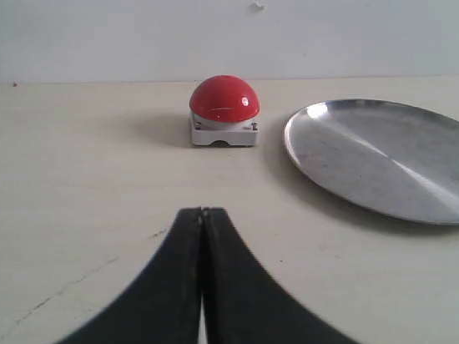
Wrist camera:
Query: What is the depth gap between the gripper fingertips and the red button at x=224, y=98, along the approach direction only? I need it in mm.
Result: 398 millimeters
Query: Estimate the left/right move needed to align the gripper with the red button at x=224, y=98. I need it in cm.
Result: 2.9 centimeters right
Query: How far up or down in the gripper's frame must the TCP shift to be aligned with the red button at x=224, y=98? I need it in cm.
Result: 7.5 centimeters down
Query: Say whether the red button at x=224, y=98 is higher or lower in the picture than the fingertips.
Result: higher
